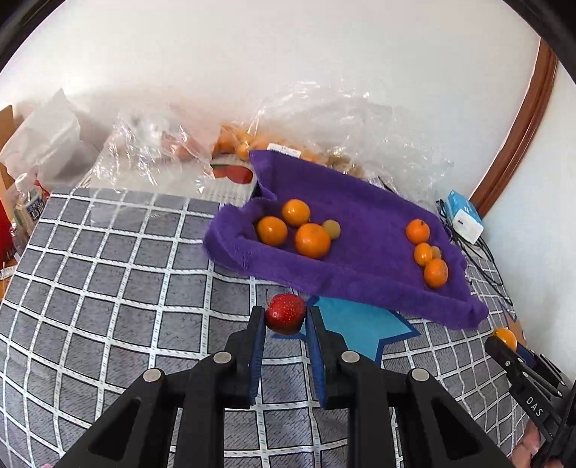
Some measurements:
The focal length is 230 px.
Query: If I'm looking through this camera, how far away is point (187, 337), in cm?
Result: About 15.8cm.
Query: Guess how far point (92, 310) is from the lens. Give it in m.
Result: About 0.142m.
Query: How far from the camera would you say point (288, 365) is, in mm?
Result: About 168mm.
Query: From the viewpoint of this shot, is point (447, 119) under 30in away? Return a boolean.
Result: True
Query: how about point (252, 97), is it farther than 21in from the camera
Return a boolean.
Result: False
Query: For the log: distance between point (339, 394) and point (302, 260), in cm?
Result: About 14.9cm.
